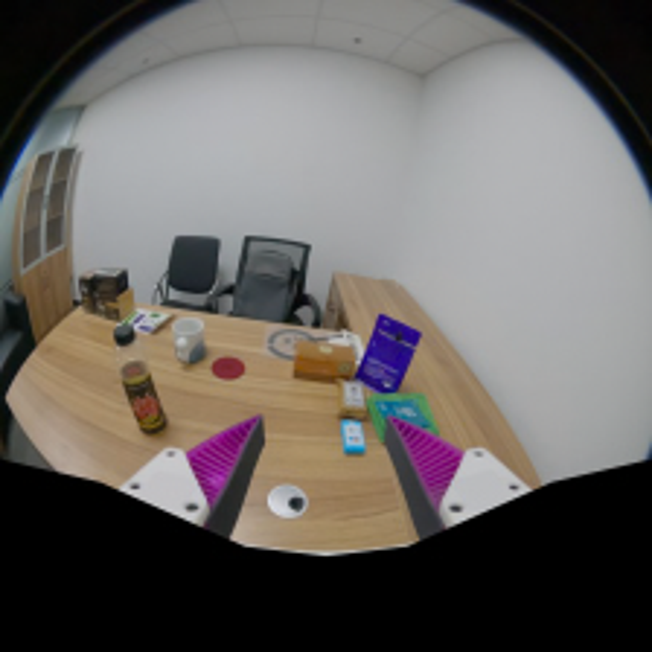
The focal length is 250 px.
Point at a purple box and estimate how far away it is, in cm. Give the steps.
Position in the image: (391, 356)
Edges: (369, 349), (409, 365)
Size in the image = sqrt((409 - 369)^2 + (365 - 349)^2) = 43 px
Physical size ≈ 11.4 cm
Distance from the camera = focal length * physical size / size in the image = 250 * 11.4 / 43 = 66.3 cm
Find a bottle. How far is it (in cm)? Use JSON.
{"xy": [141, 400], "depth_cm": 33.9}
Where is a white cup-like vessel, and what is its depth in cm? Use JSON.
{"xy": [190, 342], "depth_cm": 56.4}
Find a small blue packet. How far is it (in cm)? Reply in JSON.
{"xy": [353, 438], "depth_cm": 48.5}
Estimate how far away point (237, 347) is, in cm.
70.8
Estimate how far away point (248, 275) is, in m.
1.371
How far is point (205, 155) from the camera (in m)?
1.369
